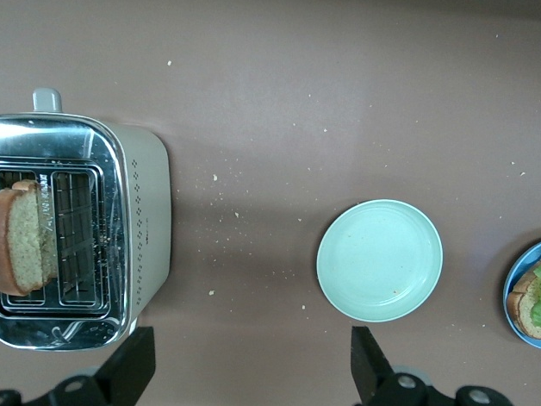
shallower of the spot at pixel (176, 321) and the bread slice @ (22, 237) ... the bread slice @ (22, 237)
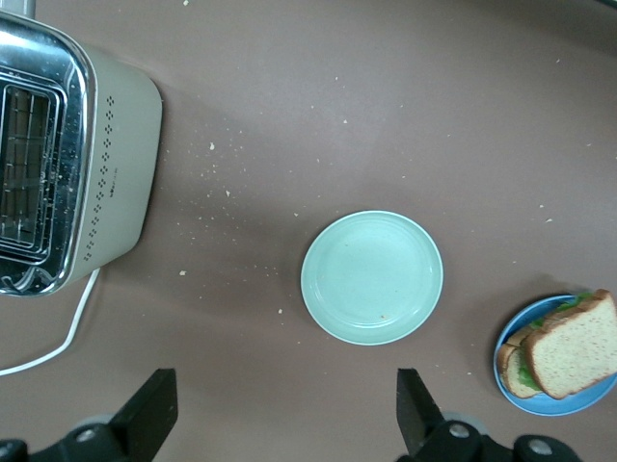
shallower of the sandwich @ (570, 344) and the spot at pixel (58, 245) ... the spot at pixel (58, 245)
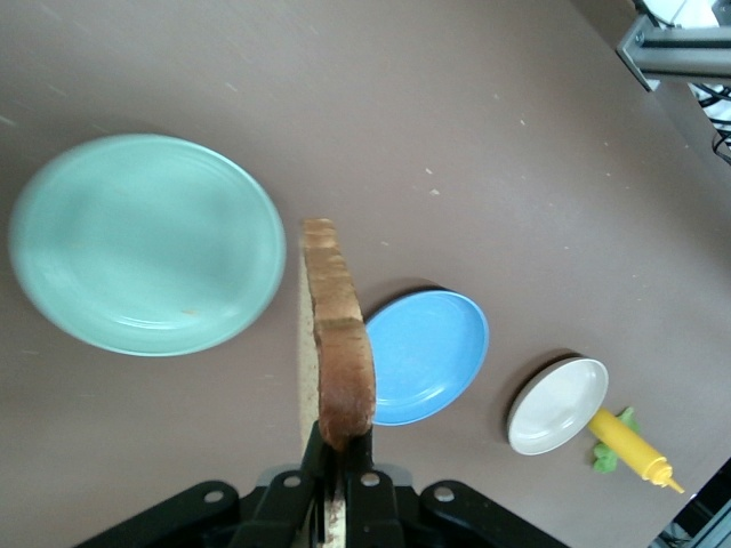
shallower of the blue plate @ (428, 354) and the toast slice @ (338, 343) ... the toast slice
